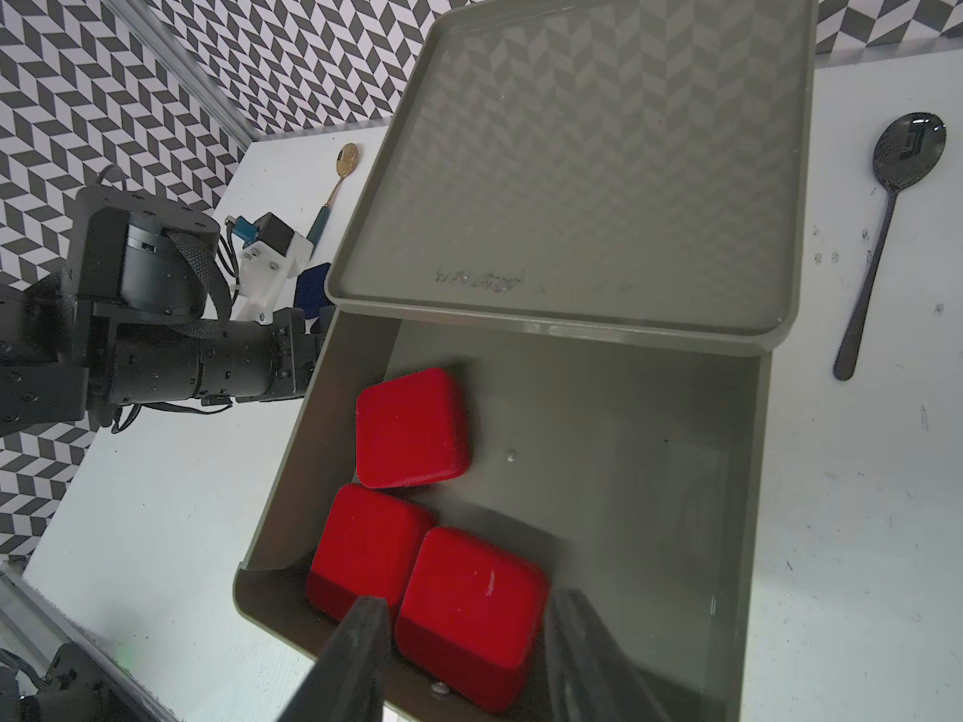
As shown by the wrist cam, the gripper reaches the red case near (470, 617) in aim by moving down.
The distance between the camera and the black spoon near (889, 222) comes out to 32.1 centimetres.
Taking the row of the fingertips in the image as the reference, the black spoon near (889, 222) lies above it.
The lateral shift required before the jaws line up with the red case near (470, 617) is 0.7 centimetres to the right.
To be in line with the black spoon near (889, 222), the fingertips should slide 32.6 centimetres to the right.
